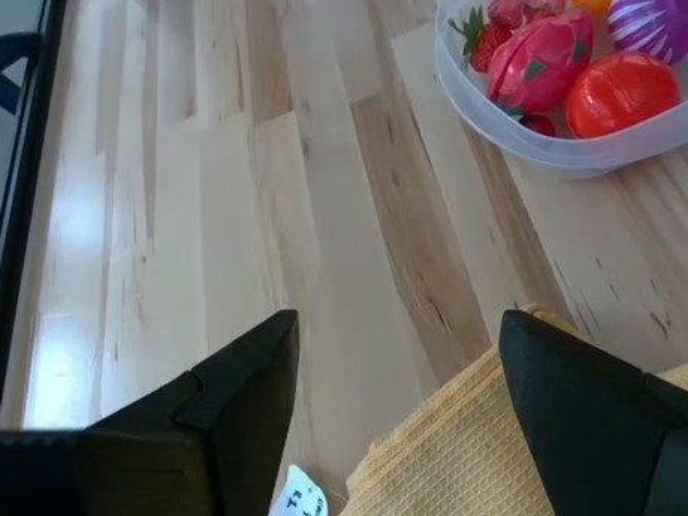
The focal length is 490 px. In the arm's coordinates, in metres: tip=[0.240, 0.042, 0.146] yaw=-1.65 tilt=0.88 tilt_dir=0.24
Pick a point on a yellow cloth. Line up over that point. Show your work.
Yellow cloth: pixel (449, 465)
Where the gripper would land: (488, 414)
Error right in the picture ≈ -0.021 m
Error up in the picture ≈ -0.020 m
Picture right, in the arm's axes = (cos(yaw), sin(yaw)) = (cos(-1.65), sin(-1.65)) = (-0.079, -0.997)
Picture up, in the arm's axes = (-sin(yaw), cos(yaw)) = (0.997, -0.079)
Move = error right × picture right + error up × picture up = -0.021 × (-0.079, -0.997) + (-0.020) × (0.997, -0.079) = (-0.018, 0.023) m
Target = tip + move = (0.240, 0.042) + (-0.018, 0.023) = (0.222, 0.065) m
Distance to move = √((-0.018)² + 0.023²) = 0.029 m
Lined up already (within 0.02 m)? 0.029 ≥ 0.02, so no
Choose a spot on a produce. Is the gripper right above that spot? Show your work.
Produce: pixel (625, 88)
Where the gripper would land: (488, 414)
Error right in the picture ≈ 0.091 m
Error up in the picture ≈ 0.161 m
Picture right, in the arm's axes = (cos(yaw), sin(yaw)) = (cos(-1.65), sin(-1.65)) = (-0.079, -0.997)
Picture up, in the arm's axes = (-sin(yaw), cos(yaw)) = (0.997, -0.079)
Move = error right × picture right + error up × picture up = 0.091 × (-0.079, -0.997) + 0.161 × (0.997, -0.079) = (0.153, -0.103) m
Target = tip + move = (0.240, 0.042) + (0.153, -0.103) = (0.393, -0.061) m
Distance to move = √(0.153² + (-0.103)²) = 0.184 m
Lined up (within 0.02 m)? 0.184 ≥ 0.02, so no
